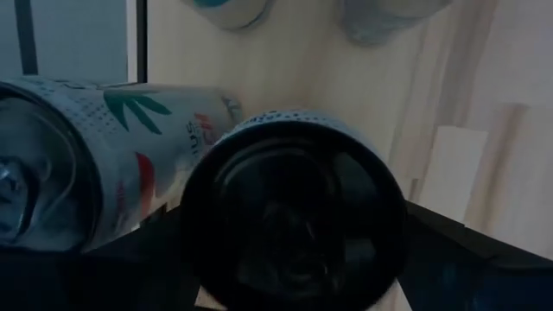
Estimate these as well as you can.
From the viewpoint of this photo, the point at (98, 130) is 0.073 m away.
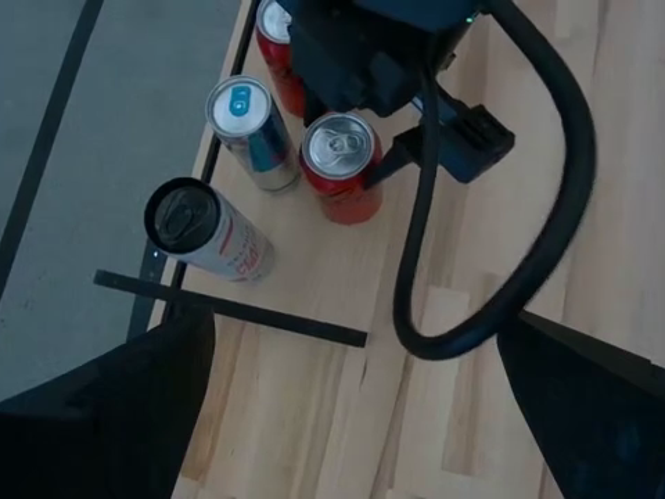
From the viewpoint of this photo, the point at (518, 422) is 0.435 m away.
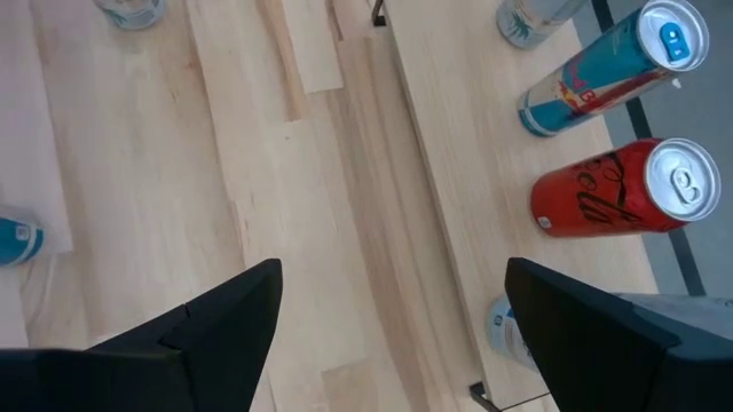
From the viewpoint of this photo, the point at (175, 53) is 0.362 m away.
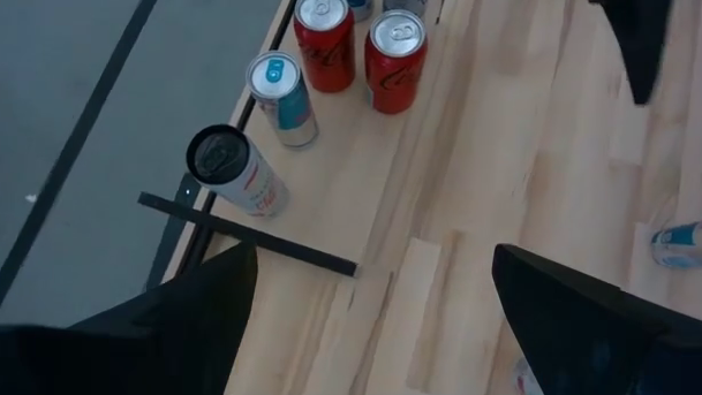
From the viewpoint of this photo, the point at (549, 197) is 0.492 m away.
